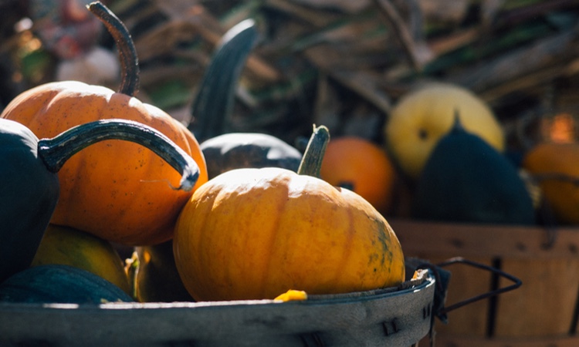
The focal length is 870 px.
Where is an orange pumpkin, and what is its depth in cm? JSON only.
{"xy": [282, 237], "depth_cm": 59.2}
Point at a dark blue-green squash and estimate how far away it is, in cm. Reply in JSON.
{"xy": [470, 183], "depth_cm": 104.8}
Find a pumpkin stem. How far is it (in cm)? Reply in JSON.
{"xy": [118, 131], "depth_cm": 57.1}
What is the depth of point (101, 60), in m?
1.426
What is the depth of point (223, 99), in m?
1.049
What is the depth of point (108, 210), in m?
0.650
